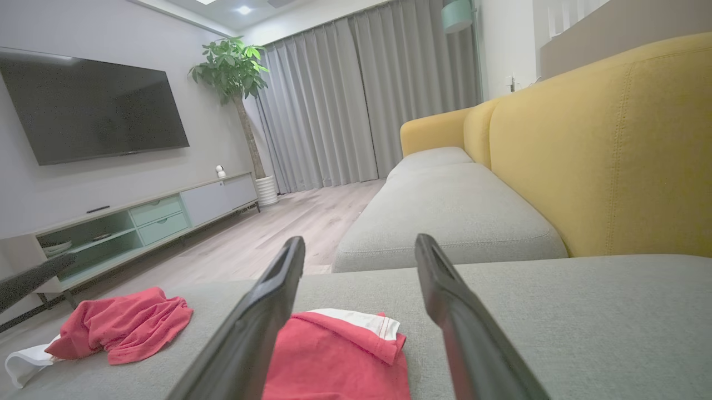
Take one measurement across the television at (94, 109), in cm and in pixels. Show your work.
True span ≈ 72.6 cm
Edges: (88, 60), (100, 157)
Span in the image = √((100 − 88)² + (157 − 60)²) = 98 px
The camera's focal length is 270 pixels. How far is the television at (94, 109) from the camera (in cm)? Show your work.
Distance = focal length × true span / span in the image = 270 × 72.6 / 98 = 200.0 cm
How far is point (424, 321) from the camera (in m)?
0.330
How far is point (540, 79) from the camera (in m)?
1.510
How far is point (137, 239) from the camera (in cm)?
195.6
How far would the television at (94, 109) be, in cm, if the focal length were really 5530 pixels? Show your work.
Distance = focal length × true span / span in the image = 5530 × 72.6 / 98 = 4096.7 cm
